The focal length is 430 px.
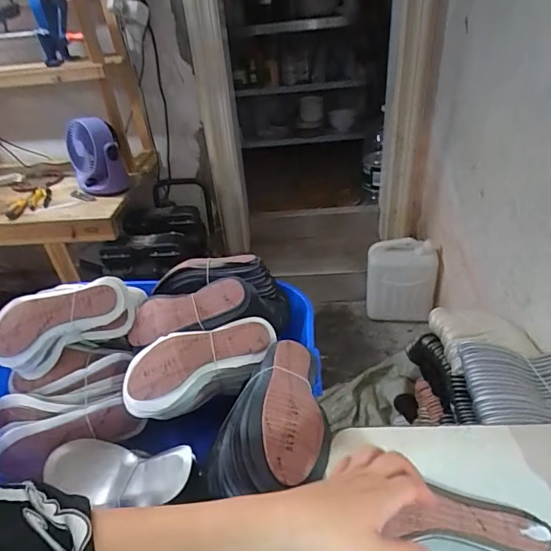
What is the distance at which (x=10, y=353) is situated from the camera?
71.5cm

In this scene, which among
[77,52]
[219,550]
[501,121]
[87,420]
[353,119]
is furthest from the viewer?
[353,119]

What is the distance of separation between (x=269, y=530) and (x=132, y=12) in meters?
1.513

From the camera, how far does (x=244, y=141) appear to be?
8.286ft

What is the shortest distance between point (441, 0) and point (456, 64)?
0.571 ft

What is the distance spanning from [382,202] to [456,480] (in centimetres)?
146.6

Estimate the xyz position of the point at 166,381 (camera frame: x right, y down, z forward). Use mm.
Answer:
(-161, 156, 622)

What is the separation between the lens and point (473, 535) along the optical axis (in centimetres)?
41.2

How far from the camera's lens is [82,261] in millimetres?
1409

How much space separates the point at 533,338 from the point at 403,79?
0.836 metres

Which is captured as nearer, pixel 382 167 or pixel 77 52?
pixel 77 52

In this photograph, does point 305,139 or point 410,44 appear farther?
point 305,139

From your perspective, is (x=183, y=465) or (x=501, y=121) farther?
(x=501, y=121)

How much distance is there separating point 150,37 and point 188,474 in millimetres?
1415

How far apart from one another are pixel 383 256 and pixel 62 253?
1127mm

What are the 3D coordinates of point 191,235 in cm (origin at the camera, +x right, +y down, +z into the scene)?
(-29.0, -13.6, 146.0)

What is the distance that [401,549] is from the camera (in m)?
0.340

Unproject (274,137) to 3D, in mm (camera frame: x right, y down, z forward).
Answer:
(-8, -803, 2488)

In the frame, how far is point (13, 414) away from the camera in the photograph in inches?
26.52

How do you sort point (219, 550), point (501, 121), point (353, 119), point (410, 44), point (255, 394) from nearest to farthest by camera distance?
point (219, 550)
point (255, 394)
point (501, 121)
point (410, 44)
point (353, 119)

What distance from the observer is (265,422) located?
50.3 cm

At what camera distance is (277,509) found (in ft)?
1.121

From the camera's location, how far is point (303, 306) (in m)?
0.815
